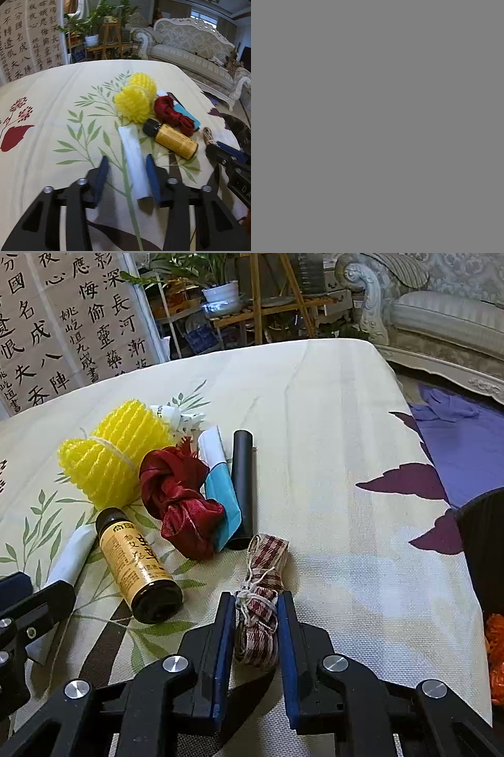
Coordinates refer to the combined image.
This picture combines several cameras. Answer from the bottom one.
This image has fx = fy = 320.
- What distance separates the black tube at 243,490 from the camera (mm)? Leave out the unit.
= 167
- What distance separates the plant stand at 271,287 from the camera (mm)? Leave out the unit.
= 1151
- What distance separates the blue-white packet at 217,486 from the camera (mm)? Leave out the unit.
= 164
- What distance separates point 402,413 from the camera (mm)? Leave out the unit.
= 202
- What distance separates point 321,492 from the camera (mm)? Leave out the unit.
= 165
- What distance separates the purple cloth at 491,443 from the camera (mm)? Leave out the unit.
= 1020
